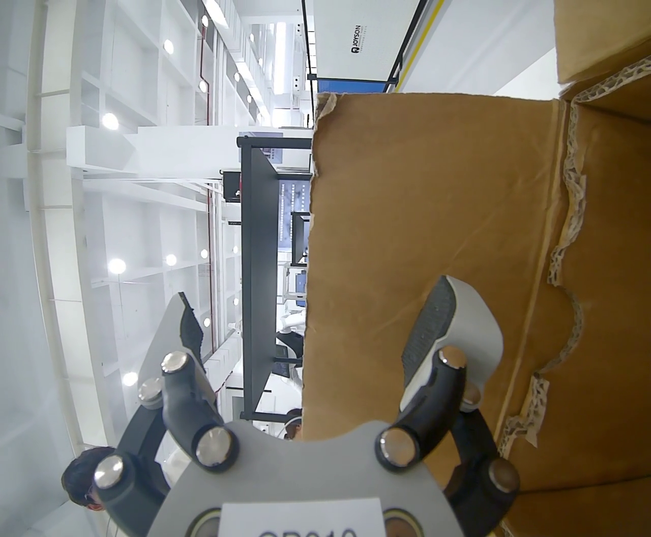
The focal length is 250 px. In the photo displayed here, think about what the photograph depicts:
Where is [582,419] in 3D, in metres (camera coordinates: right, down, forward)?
(0.151, 0.082, 0.130)

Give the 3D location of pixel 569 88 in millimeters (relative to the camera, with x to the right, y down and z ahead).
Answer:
(112, -84, 96)

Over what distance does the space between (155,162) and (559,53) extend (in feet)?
14.697

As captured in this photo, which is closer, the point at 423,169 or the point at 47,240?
the point at 423,169

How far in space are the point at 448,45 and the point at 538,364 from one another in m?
2.439

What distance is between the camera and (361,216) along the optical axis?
0.408 feet

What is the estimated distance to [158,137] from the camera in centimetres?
342.7

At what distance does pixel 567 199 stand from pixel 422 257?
0.238ft

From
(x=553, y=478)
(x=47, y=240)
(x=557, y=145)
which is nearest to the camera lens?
(x=557, y=145)

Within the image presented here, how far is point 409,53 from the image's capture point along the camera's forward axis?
96.15 inches

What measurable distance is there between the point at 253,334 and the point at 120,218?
426.2 cm

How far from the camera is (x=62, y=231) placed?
9.478 feet

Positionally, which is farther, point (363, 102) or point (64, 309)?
point (64, 309)

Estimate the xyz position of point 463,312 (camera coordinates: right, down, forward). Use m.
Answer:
(0.050, 0.014, 0.085)

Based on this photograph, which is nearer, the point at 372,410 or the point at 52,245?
the point at 372,410

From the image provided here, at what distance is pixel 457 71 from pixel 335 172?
2154 millimetres

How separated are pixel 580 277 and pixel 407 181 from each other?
0.098m

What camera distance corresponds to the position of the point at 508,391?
0.445ft

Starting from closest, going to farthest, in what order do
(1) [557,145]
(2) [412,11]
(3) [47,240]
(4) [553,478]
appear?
(1) [557,145] < (4) [553,478] < (2) [412,11] < (3) [47,240]

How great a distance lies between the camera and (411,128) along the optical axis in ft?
0.380

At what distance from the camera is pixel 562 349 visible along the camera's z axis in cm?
12.6

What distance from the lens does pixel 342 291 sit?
0.430 feet

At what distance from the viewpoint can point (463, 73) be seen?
147.7 centimetres
